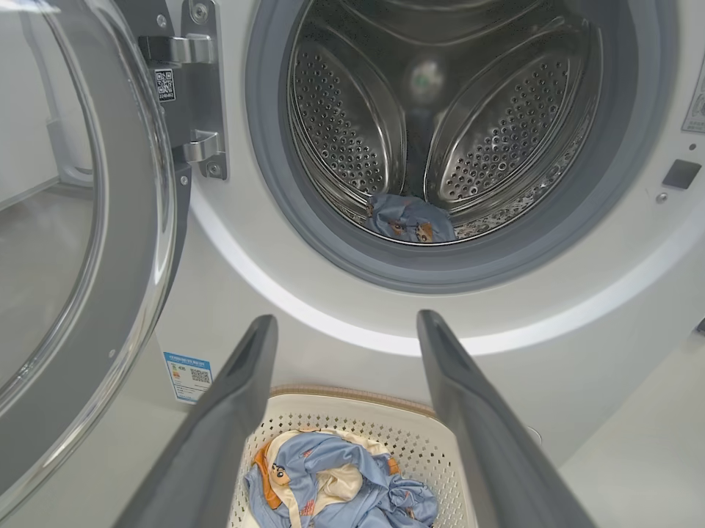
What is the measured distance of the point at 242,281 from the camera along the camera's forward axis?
1.186 ft

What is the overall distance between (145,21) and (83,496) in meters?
0.539

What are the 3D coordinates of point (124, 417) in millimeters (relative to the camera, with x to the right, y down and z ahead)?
(-338, 229, 501)

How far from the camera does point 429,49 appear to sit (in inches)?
21.35

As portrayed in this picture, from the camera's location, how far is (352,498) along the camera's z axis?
1.301 ft

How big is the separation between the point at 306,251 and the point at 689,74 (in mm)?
320

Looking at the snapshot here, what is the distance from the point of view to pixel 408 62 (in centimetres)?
55.5

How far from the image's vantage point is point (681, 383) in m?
0.771

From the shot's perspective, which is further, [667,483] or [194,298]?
[667,483]

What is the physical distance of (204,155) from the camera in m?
0.300

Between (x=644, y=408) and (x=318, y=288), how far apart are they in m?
0.732

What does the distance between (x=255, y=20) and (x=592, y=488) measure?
73.4 cm

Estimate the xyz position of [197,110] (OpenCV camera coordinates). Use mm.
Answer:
(-128, -127, 294)

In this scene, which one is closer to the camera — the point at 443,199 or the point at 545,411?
the point at 545,411

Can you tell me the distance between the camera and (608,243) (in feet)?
1.019

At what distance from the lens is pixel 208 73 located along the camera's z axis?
28.1 centimetres

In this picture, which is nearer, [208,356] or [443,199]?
[208,356]

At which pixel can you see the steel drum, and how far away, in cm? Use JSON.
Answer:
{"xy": [427, 111], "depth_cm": 59.2}
